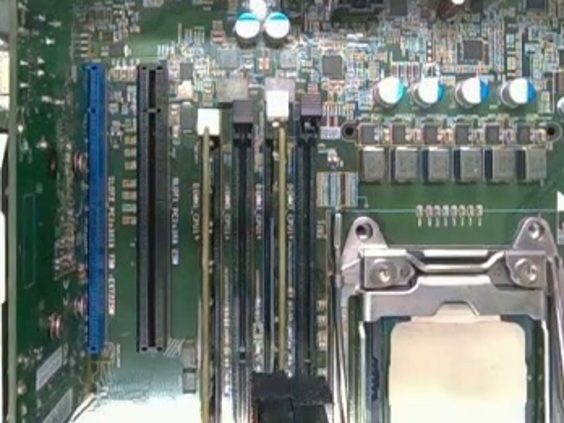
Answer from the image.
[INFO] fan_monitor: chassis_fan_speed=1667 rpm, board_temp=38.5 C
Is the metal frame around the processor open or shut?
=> The metal frame looks shut, lying flat around the processor.
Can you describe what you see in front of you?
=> I see a green computer motherboard from above, with long expansion slots on the left, memory slots in the middle and a processor in a metal frame at the lower right.
How far away does the processor socket at pixel (459, 381) sit from the point where this was shot?
=> about 209 millimeters
Tell me the distance between the camera and the spot at (553, 193).
=> about 214 millimeters
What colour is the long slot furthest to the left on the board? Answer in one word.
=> Blue
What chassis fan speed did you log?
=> 1667 rpm
